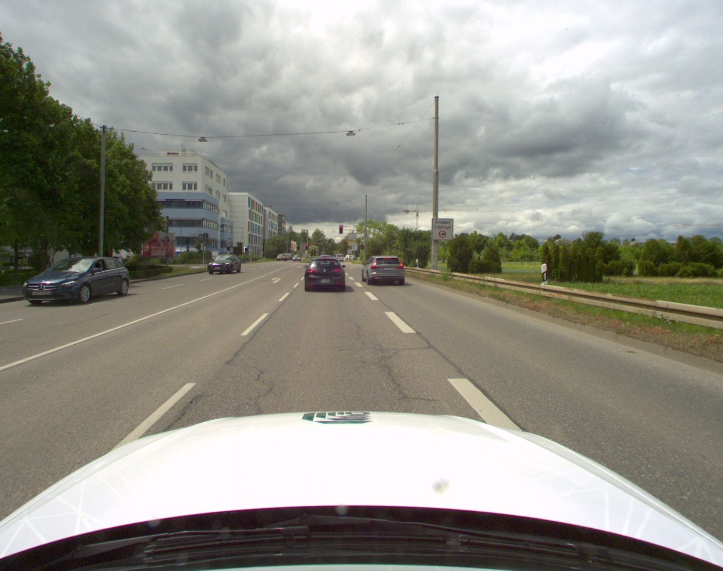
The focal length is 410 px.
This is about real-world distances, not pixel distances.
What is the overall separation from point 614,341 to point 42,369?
28.9ft

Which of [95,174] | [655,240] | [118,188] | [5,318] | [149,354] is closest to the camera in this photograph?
[149,354]

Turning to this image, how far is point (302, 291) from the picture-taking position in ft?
57.8

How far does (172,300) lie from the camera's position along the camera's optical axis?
1404 centimetres

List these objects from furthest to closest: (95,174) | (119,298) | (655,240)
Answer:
(655,240), (95,174), (119,298)

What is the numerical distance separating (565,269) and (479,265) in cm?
935

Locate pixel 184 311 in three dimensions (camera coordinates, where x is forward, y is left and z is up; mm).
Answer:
(11187, 4938, -715)

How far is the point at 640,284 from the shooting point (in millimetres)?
40139

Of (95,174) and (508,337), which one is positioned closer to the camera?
(508,337)

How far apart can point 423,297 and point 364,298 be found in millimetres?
2108

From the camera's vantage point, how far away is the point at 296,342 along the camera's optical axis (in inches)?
285

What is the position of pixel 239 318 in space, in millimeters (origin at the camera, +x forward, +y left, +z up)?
(10023, 3037, -790)

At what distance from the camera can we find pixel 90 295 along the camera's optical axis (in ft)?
44.4

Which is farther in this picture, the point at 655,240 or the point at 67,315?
the point at 655,240

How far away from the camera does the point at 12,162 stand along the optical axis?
56.7ft

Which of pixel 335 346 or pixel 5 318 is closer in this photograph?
pixel 335 346

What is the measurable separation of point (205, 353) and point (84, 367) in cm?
164

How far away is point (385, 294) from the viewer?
16.0 meters

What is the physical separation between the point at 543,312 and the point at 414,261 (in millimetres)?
20086

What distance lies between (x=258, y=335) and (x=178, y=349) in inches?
61.2

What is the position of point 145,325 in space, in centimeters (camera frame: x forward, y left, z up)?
(895, 485, -89)

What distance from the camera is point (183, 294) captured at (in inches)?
631

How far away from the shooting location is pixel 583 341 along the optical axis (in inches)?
295
